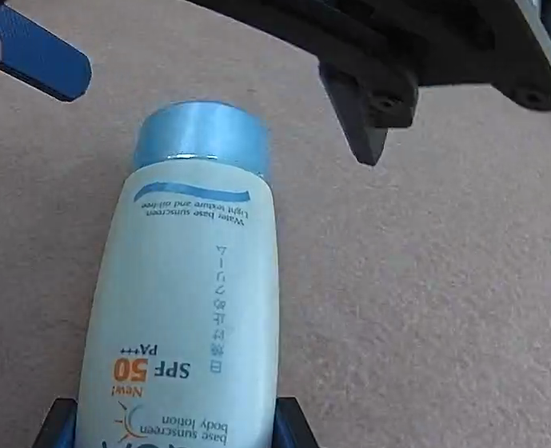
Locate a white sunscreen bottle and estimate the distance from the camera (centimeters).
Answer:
(187, 330), 10.7 centimeters

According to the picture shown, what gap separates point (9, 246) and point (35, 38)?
0.069 meters

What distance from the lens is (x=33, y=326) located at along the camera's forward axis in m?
0.130

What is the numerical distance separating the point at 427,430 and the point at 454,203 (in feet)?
0.309

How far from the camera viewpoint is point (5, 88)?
0.199m

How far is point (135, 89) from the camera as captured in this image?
207mm

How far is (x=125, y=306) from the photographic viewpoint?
0.111 m

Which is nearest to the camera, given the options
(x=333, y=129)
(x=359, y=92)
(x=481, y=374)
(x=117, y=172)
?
(x=359, y=92)

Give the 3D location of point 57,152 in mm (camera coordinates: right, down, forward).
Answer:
(-83, -29, 176)

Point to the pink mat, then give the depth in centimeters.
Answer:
(451, 370), 14.4 centimeters

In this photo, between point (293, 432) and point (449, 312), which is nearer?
point (293, 432)

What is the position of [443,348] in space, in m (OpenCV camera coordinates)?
(0.055, 0.038, 0.149)

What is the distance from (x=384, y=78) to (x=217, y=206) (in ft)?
0.204

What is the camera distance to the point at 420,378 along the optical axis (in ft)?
0.461

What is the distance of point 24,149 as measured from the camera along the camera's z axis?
0.175 meters

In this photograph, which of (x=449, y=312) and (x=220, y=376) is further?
(x=449, y=312)

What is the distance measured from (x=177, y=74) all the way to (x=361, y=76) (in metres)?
0.154

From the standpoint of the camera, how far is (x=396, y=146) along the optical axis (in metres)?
0.206

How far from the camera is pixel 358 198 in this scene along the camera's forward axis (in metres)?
0.183
